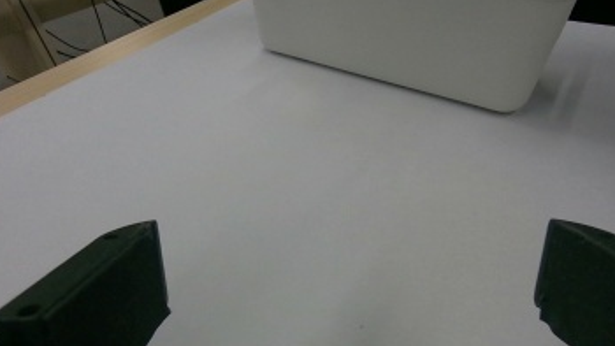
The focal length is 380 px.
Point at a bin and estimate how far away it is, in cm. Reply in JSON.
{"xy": [412, 39], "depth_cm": 30.7}
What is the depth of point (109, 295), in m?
0.069
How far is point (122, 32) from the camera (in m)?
1.727
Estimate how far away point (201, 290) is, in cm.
20.6
